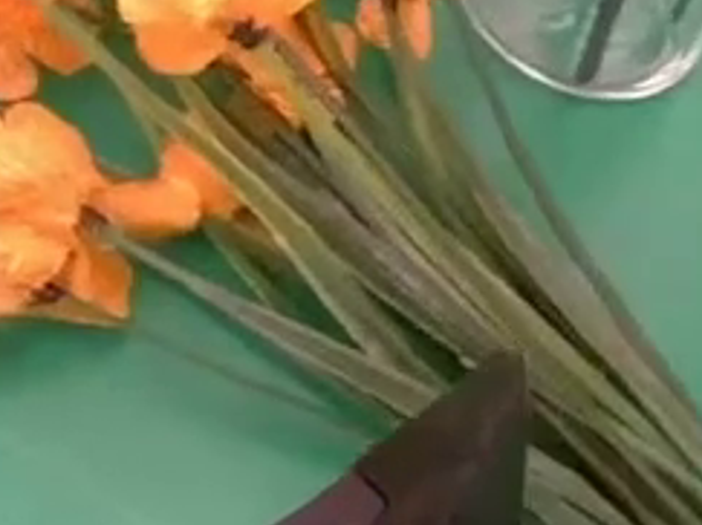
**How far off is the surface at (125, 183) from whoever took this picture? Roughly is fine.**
6 in

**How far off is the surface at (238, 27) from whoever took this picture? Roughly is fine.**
7 in

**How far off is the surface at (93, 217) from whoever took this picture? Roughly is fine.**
6 in

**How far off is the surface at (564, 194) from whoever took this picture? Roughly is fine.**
7 in

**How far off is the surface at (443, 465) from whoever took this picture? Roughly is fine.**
3 in

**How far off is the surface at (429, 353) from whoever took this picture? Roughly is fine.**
6 in

